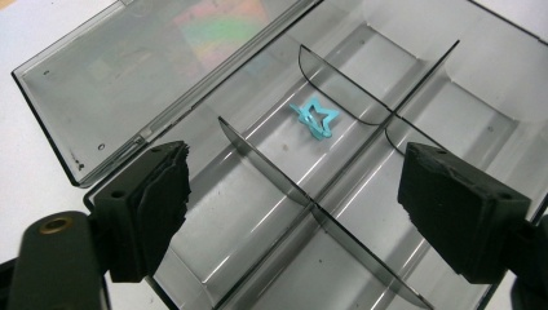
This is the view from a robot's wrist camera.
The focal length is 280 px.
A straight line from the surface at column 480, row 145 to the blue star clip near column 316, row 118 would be 3.6 inches long.
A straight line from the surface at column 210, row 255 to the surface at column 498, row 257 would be 4.4 inches long.
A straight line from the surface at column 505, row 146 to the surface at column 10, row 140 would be 11.0 inches long.
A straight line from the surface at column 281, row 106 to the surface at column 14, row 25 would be 7.5 inches long.
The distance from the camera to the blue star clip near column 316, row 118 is 6.3 inches.
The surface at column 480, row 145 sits 6.1 inches from the camera.
